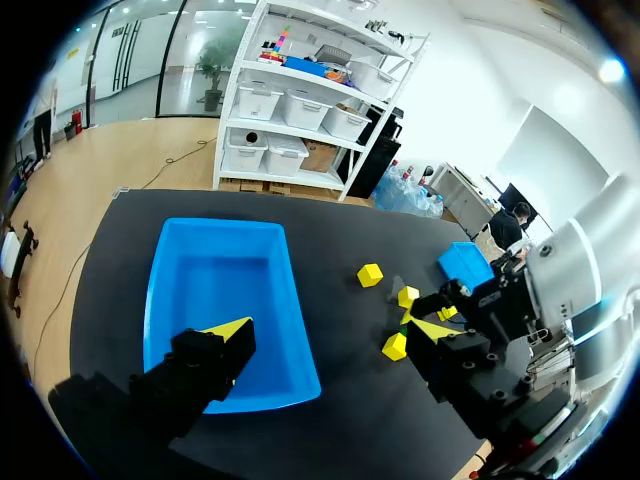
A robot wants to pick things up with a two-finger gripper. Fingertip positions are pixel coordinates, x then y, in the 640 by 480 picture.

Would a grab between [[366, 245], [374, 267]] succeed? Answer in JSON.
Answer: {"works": false, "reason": "misses"}

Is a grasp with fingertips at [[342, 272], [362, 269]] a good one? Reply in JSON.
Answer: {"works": false, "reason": "finger_hits_object"}

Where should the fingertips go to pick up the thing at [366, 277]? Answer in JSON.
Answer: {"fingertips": [[360, 265], [372, 291]]}

